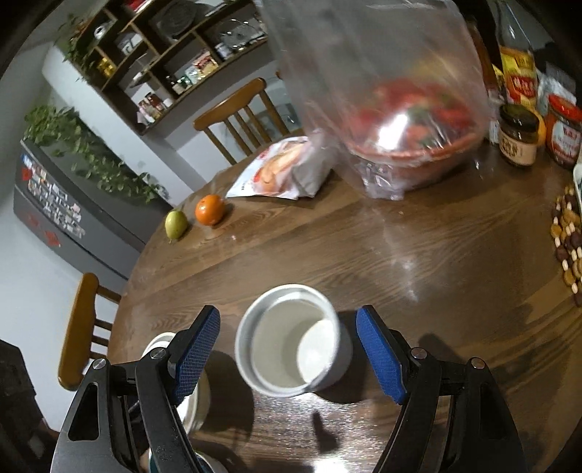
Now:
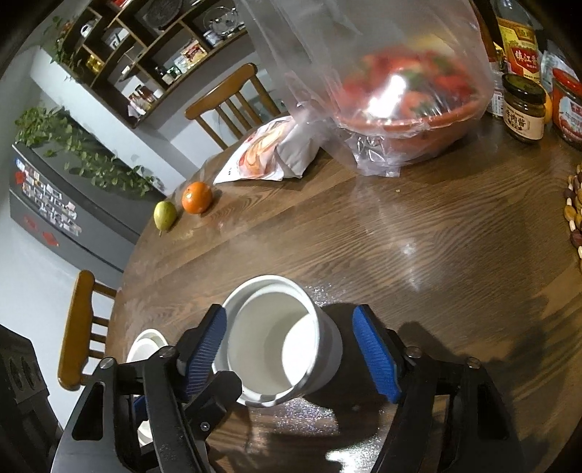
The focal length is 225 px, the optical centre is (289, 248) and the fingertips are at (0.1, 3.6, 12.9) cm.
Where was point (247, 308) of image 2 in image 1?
[269, 313]
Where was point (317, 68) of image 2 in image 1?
[334, 97]
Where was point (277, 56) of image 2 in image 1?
[300, 86]
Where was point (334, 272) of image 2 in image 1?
[344, 283]
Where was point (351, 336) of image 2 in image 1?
[357, 338]
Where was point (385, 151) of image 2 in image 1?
[391, 177]
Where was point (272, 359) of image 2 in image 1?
[288, 360]
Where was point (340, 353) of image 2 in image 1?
[349, 355]
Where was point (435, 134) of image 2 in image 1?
[436, 165]
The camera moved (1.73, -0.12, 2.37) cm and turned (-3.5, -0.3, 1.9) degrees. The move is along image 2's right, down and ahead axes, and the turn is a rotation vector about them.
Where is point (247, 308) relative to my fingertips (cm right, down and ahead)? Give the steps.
Match in image 1: (269, 313)
Lens distortion: too large to triangulate
Depth ≈ 15.8 cm
Right of the camera ≈ -3.1 cm
Down from the camera ≈ 4.4 cm
Offset = (right, down, depth) - fingertips = (-3.1, 4.4, 15.8) - (0.1, 3.6, 12.9) = (-3.2, 0.8, 2.9) cm
Between the fingers? no
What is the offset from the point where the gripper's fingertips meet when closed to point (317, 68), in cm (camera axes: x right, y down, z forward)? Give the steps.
Match in image 1: (334, 97)
Lens distortion: too large to triangulate
Depth ≈ 14.4 cm
Right of the camera ≈ 2.4 cm
Down from the camera ≈ -15.2 cm
Offset = (right, down, depth) - fingertips = (2.4, -15.2, 14.4) - (0.1, 3.6, 12.9) = (2.3, -18.8, 1.5) cm
Between the fingers? no
